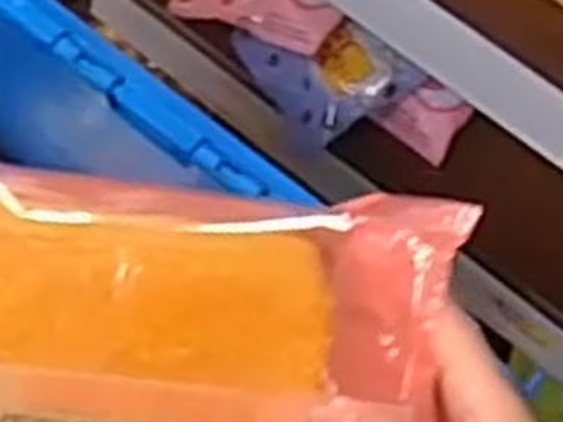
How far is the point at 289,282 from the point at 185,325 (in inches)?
1.42

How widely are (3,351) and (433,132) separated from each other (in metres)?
0.621

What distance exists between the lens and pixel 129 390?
1.232 feet

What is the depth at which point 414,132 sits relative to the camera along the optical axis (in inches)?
37.85

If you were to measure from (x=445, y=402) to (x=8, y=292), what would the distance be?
14.4 cm

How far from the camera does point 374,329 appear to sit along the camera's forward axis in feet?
1.297

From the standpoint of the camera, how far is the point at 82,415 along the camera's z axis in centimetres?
37.5

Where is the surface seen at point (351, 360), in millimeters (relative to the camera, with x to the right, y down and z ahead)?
(24, 50, 395)

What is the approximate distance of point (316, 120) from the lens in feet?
3.100

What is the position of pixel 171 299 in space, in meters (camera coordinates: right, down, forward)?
(-0.035, 0.028, 0.384)

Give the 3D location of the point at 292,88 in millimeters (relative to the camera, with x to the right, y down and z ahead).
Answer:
(10, -102, 975)

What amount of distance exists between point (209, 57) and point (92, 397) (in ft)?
2.261

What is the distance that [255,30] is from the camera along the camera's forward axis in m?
0.973

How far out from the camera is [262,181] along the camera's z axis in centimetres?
53.1

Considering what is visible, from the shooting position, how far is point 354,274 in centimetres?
40.0

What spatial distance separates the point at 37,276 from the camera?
0.387 meters
